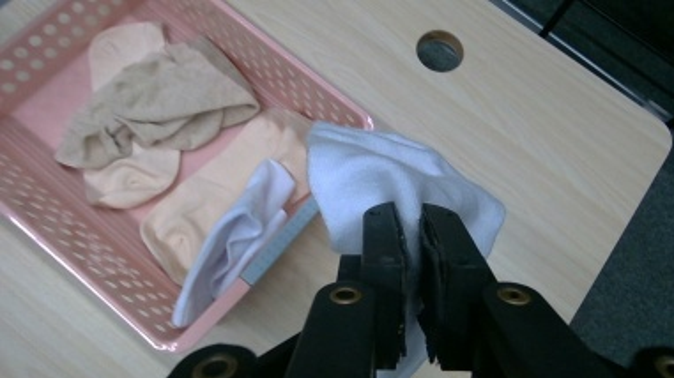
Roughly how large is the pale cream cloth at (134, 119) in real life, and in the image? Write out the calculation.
Actual size ≈ 17.2 cm
Endpoints: (56, 159), (236, 69)
Size in the image = √((236 − 56)² + (159 − 69)²) = 201 px
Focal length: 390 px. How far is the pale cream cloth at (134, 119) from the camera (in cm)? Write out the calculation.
Depth = focal length × actual size ÷ size in the image = 390 × 17.2 ÷ 201 = 33.4 cm
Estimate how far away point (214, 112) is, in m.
0.34
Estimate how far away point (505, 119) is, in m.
0.38
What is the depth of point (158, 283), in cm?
31.5
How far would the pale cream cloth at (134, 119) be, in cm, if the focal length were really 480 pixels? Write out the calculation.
Depth = focal length × actual size ÷ size in the image = 480 × 17.2 ÷ 201 = 41.1 cm
